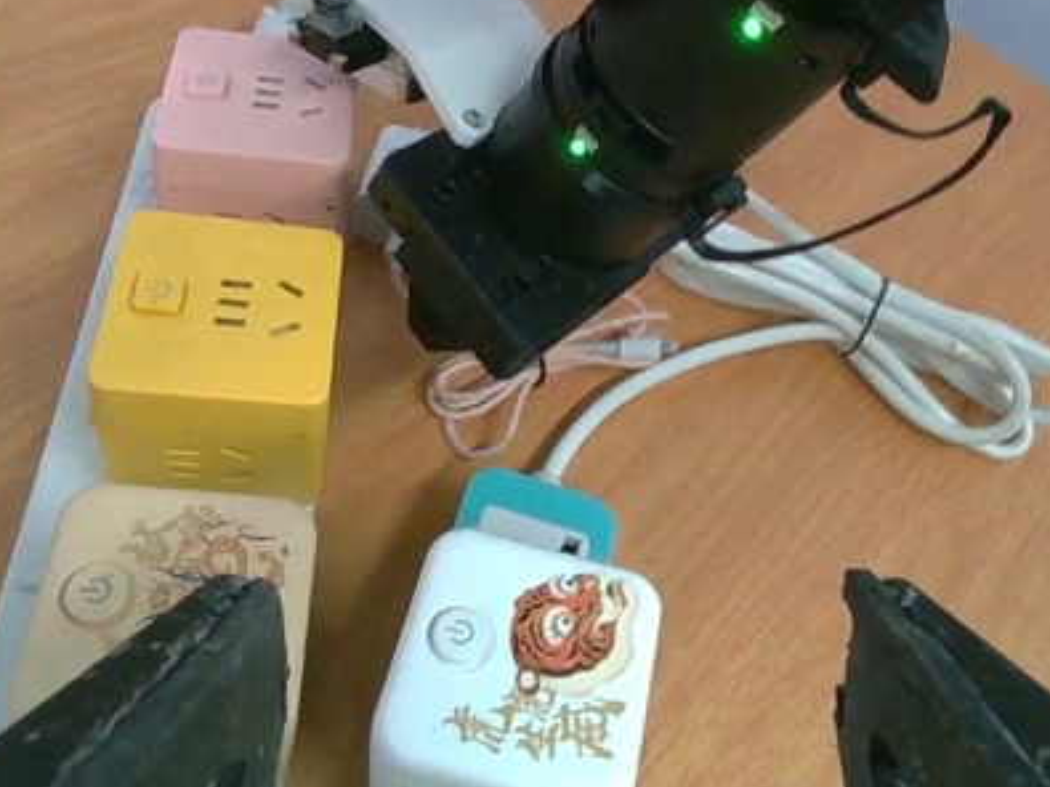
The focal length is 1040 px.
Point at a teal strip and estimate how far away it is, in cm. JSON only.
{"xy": [525, 511], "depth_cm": 31.9}
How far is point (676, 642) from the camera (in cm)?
33.5
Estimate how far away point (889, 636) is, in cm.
8.4
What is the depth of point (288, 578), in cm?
23.0
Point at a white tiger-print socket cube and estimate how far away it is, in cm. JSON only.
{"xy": [525, 689], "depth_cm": 22.3}
